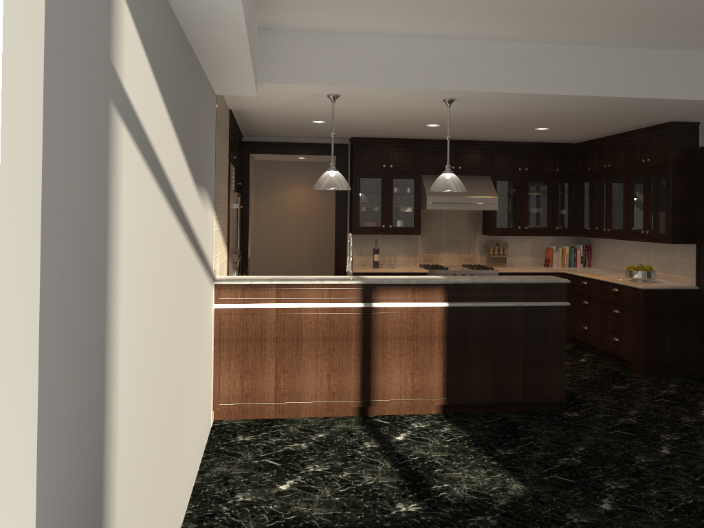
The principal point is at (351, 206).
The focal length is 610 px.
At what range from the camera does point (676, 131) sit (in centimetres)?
622

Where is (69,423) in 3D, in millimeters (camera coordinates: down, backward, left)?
(492, -1374, 641)

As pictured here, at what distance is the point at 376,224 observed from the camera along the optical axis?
25.7 ft

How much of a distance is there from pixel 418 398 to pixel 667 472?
5.83 feet

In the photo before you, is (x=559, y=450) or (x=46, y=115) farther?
(x=559, y=450)

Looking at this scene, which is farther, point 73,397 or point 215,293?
point 215,293

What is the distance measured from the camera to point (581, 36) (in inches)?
184

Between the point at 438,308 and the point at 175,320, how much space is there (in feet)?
8.29

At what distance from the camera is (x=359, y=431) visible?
4.49m

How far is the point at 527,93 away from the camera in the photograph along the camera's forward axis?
192 inches

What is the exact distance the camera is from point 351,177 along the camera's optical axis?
789 cm

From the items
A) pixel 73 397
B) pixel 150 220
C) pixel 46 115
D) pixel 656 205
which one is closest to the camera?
pixel 46 115

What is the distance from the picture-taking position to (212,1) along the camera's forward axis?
8.32 feet

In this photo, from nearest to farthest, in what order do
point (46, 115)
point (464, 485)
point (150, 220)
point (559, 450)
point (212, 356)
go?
point (46, 115)
point (150, 220)
point (464, 485)
point (559, 450)
point (212, 356)

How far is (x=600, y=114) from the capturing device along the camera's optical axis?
19.1 ft

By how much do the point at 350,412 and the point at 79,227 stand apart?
3.80 m

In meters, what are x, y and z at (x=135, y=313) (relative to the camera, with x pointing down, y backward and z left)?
(0.35, -2.02, 0.72)

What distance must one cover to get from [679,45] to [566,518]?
12.2 feet

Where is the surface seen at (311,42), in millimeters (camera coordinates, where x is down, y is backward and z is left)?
(-1255, -4656, 314)

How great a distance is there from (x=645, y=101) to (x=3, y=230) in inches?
210

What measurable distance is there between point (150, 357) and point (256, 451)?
212 centimetres

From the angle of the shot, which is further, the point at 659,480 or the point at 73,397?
the point at 659,480

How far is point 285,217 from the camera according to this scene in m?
11.5
